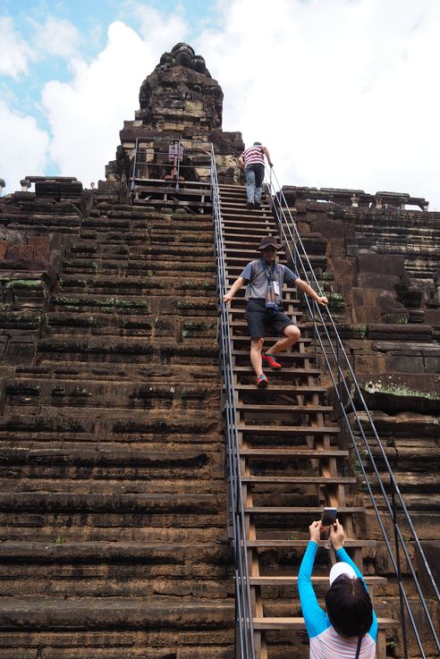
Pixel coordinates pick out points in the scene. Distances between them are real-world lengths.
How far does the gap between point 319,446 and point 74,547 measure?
2110mm

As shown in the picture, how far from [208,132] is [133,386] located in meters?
12.6

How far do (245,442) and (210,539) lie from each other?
807mm

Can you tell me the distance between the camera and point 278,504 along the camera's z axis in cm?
418

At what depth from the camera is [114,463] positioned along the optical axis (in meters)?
4.52

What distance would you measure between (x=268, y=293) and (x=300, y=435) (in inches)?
56.1

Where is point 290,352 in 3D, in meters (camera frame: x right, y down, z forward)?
(0.73, 0.24, 5.34)

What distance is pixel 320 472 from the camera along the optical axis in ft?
13.8

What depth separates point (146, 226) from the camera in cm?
918

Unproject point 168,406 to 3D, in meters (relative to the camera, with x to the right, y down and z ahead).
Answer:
(-0.53, 0.79, 5.23)

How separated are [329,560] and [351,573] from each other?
1612 mm

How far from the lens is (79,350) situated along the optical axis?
5.77m

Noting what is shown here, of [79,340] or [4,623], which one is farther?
[79,340]

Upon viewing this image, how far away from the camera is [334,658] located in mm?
1966

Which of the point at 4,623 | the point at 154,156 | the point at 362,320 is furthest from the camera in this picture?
the point at 154,156

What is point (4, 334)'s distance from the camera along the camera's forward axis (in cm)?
584

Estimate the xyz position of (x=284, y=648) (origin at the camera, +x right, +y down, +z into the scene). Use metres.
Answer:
(0.42, 2.05, 3.28)

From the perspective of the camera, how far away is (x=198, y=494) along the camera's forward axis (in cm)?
432

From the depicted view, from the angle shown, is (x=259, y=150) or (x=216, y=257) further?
(x=259, y=150)

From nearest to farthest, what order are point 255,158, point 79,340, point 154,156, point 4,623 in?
1. point 4,623
2. point 79,340
3. point 255,158
4. point 154,156

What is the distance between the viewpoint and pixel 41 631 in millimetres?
3332

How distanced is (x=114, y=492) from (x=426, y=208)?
804 inches
